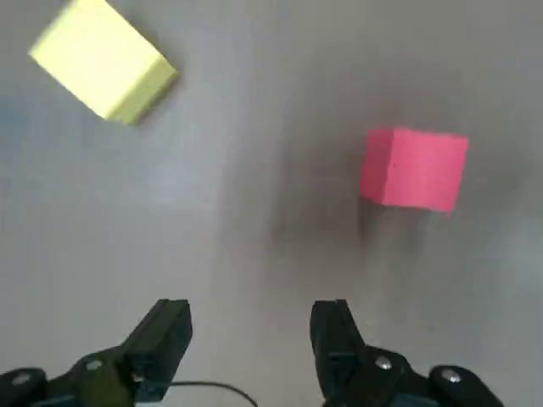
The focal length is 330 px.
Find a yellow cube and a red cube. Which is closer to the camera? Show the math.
Yellow cube: at (89, 48), depth ≈ 22.2 cm
Red cube: at (411, 167), depth ≈ 25.4 cm
Comparison: 22.2 < 25.4
Closer: yellow cube
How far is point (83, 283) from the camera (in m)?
0.309
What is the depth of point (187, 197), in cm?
30.2
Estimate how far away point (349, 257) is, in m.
0.325
